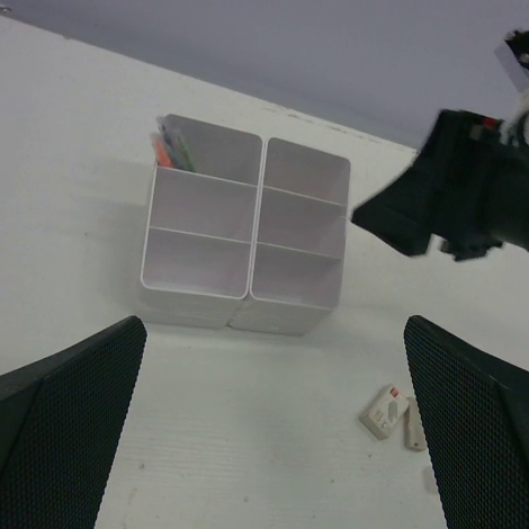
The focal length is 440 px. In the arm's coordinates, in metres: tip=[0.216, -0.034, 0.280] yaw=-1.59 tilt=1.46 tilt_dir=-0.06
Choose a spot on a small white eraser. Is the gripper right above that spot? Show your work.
Small white eraser: at (389, 405)
Where the gripper would land: (158, 482)
Gap right in the picture ≈ 0.223 m
Gap up in the picture ≈ 0.086 m
Picture right, in the arm's axes = (cos(yaw), sin(yaw)) = (cos(-1.59), sin(-1.59)) = (-0.019, -1.000)
Picture up, in the arm's axes = (-sin(yaw), cos(yaw)) = (1.000, -0.019)
Move = gap right * picture right + gap up * picture up = 0.223 * (-0.019, -1.000) + 0.086 * (1.000, -0.019) = (0.082, -0.225) m
New position = tip + move = (0.216, -0.034) + (0.082, -0.225) = (0.298, -0.259) m
Length of the move = sqrt(0.082^2 + (-0.225)^2) = 0.239 m
Lined up (within 0.02 m)? 0.239 >= 0.02, so no
